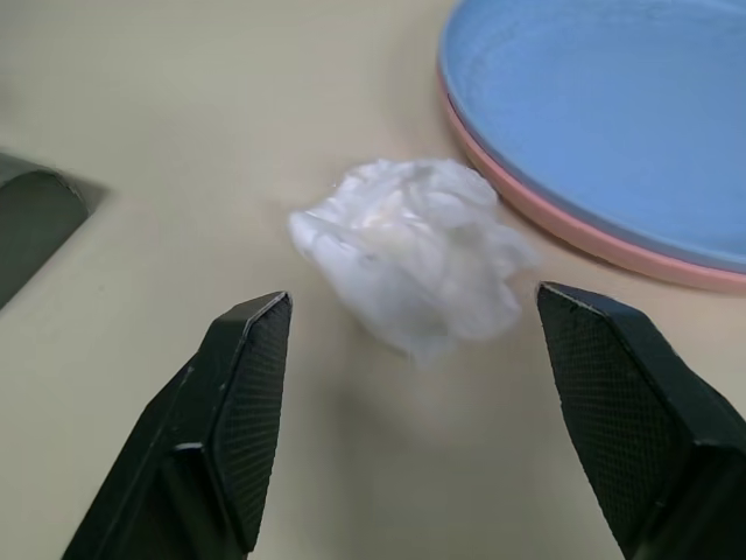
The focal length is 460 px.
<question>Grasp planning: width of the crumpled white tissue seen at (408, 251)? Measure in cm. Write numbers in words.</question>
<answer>six centimetres</answer>
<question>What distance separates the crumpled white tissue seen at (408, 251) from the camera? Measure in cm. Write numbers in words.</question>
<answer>fifteen centimetres</answer>
